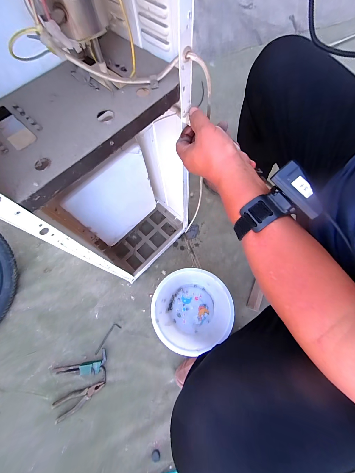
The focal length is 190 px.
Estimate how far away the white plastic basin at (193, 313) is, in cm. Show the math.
Edges: (192, 268), (192, 357)
Physical size across the view: about 29.8 cm
Size in the image = 357 - 268 = 89 px
Depth = focal length * physical size / size in the image = 190 * 29.8 / 89 = 63.6 cm
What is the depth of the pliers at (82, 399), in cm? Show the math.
Edges: (57, 416), (104, 385)
Physical size across the view: about 17.8 cm
Size in the image = sqrt((104 - 57)^2 + (416 - 385)^2) = 56 px
Depth = focal length * physical size / size in the image = 190 * 17.8 / 56 = 60.4 cm
